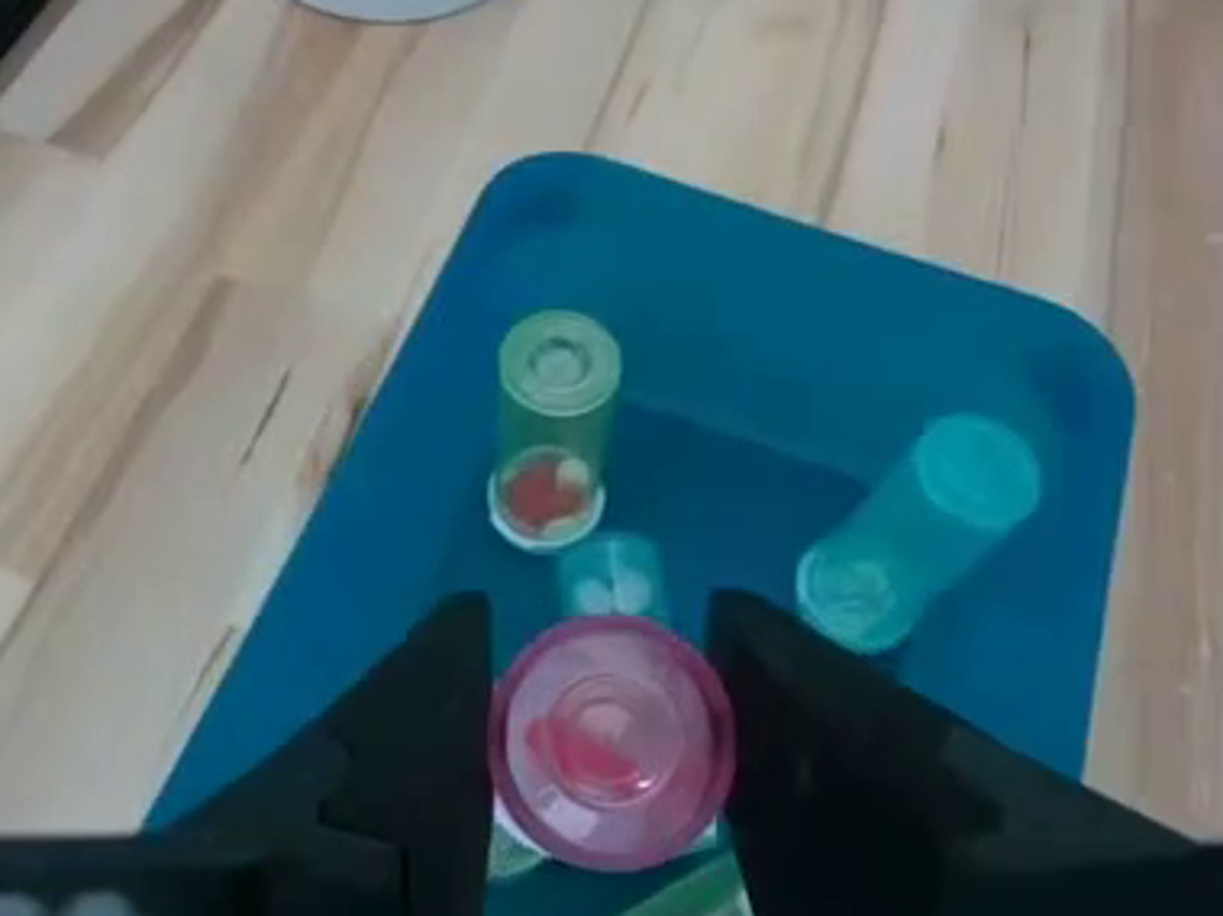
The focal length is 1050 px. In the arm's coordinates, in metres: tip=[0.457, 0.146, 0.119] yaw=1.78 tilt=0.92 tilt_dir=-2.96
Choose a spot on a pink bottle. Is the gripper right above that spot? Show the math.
Pink bottle: at (614, 711)
Where the gripper would land: (614, 640)
Offset right in the image: about -0.002 m
Offset up in the image: about -0.012 m
Image right, in the arm's axes = (cos(yaw), sin(yaw)) = (cos(1.78), sin(1.78)) = (-0.208, 0.978)
Image up, in the arm's axes = (-sin(yaw), cos(yaw)) = (-0.978, -0.208)
Move = offset right * image right + offset up * image up = -0.002 * (-0.208, 0.978) + (-0.012) * (-0.978, -0.208) = (0.012, 0.001) m
New position = tip + move = (0.457, 0.146) + (0.012, 0.001) = (0.469, 0.147) m
Distance to move = sqrt(0.012^2 + 0.001^2) = 0.012 m
Lined up (within 0.02 m)? 0.012 < 0.02, so yes
